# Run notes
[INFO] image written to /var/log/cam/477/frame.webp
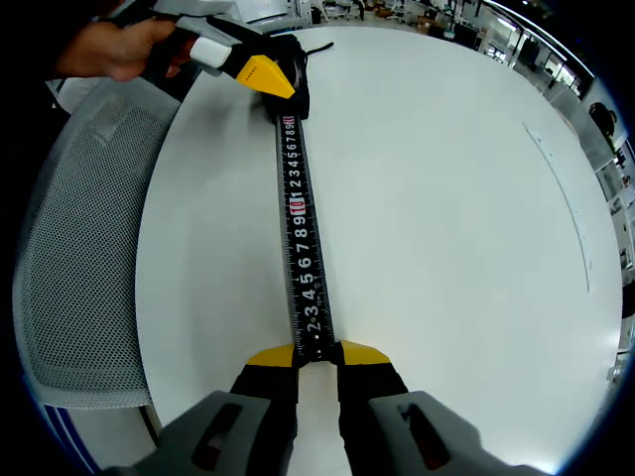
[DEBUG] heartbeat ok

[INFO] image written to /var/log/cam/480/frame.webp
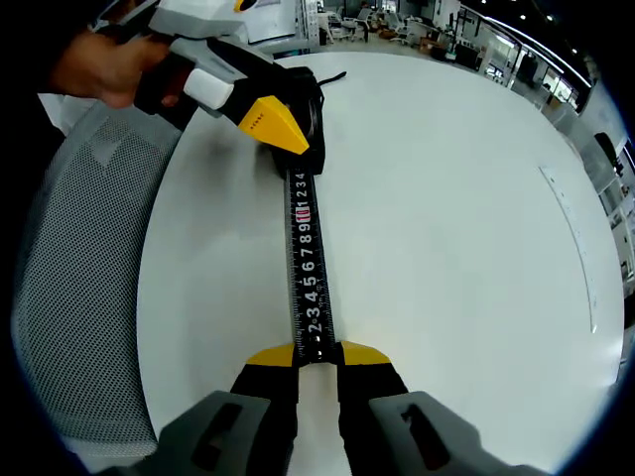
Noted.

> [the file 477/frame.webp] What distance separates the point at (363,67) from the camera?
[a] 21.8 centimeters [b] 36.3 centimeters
a
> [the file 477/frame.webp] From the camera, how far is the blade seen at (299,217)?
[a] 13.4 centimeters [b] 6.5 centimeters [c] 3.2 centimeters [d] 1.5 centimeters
a
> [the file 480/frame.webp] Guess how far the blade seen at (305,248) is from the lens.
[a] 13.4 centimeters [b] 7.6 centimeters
a
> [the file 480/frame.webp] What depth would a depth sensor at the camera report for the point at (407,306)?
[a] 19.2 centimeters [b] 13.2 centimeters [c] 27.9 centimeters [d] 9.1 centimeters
b
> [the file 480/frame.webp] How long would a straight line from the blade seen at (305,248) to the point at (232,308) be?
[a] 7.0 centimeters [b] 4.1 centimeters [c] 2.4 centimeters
a
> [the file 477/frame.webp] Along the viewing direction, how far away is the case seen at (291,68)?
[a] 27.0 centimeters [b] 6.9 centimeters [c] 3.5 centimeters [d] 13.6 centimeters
d
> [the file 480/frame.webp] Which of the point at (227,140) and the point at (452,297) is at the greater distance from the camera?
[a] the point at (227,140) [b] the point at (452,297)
a
